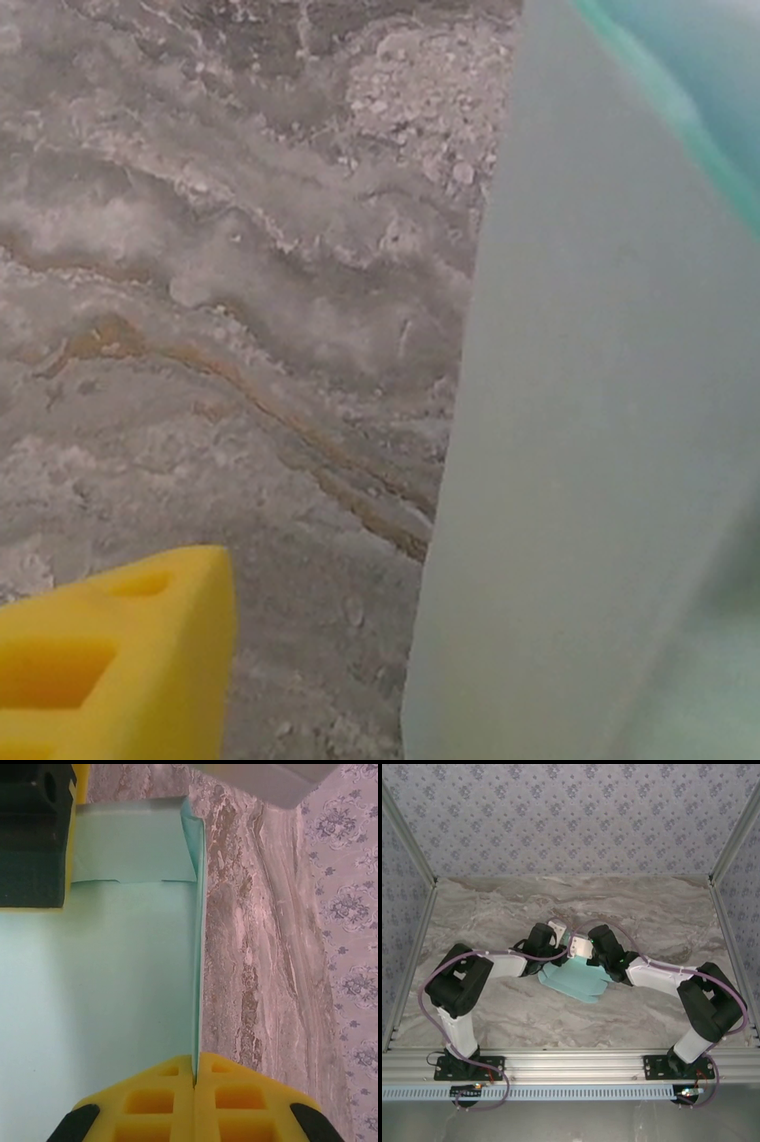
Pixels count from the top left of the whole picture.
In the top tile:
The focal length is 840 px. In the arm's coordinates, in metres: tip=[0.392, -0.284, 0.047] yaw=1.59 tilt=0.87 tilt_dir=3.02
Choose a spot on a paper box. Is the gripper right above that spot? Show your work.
Paper box: pixel (663, 405)
Going straight down, the gripper lands at: (333, 602)
Offset right in the image ≈ 0.009 m
Offset up in the image ≈ 0.008 m
Image right, in the arm's axes = (cos(yaw), sin(yaw)) = (cos(1.59), sin(1.59)) = (-0.019, 1.000)
Image up, in the arm's axes = (-sin(yaw), cos(yaw)) = (-1.000, -0.019)
Move = offset right × image right + offset up × image up = 0.009 × (-0.019, 1.000) + 0.008 × (-1.000, -0.019) = (-0.008, 0.009) m
Target = tip + move = (0.392, -0.284) + (-0.008, 0.009) = (0.384, -0.275) m
Length of the move = √((-0.008)² + 0.009²) = 0.012 m
Lined up (within 0.02 m)? 0.012 < 0.02, so yes
